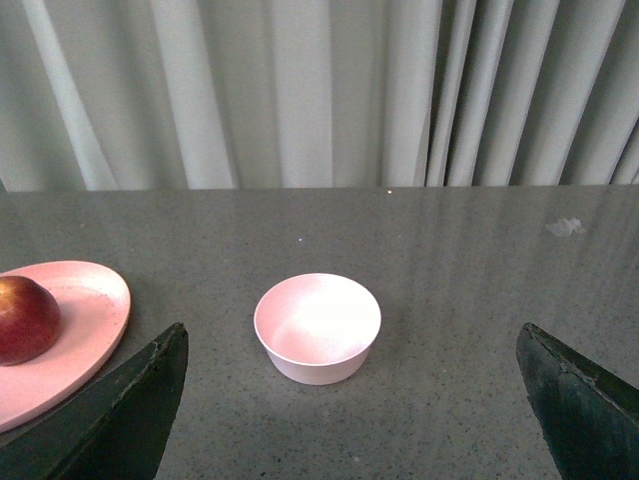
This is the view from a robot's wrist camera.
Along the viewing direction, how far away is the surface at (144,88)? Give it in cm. Roughly 65.2 centimetres from the viewpoint.
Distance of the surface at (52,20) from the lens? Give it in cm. It's 55.1 centimetres away.
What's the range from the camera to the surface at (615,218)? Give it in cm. Close to 62.5 centimetres.
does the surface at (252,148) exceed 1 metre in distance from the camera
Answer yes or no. no
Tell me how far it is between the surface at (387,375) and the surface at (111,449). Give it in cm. Looks like 33.7 centimetres.
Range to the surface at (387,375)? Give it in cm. About 37.8 centimetres from the camera.
